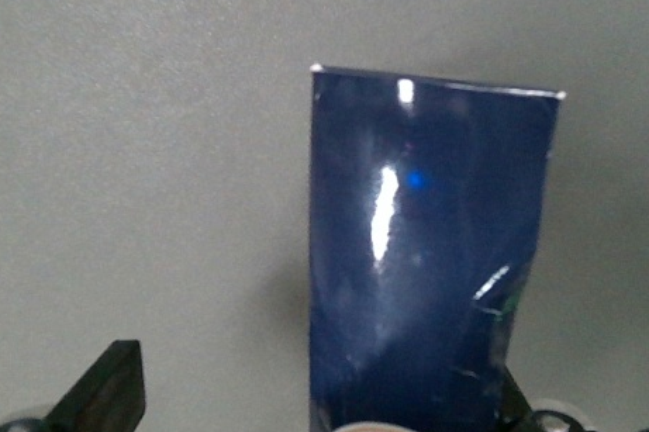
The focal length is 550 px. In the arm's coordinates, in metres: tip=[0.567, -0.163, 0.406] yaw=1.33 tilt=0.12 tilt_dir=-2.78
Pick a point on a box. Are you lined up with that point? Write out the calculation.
Box: at (425, 256)
Going straight down, the gripper lands at: (312, 293)
Offset right in the picture ≈ 0.033 m
Offset up in the picture ≈ 0.039 m
Picture right, in the arm's axes = (cos(yaw), sin(yaw)) = (cos(1.33), sin(1.33)) = (0.238, 0.971)
Picture up, in the arm's axes = (-sin(yaw), cos(yaw)) = (-0.971, 0.238)
Move = offset right · picture right + offset up · picture up = 0.033 · (0.238, 0.971) + 0.039 · (-0.971, 0.238) = (-0.030, 0.041) m
New position = tip + move = (0.567, -0.163) + (-0.030, 0.041) = (0.537, -0.122) m
Length of the move = √((-0.030)² + 0.041²) = 0.051 m
Lined up (within 0.02 m)? 0.051 ≥ 0.02, so no
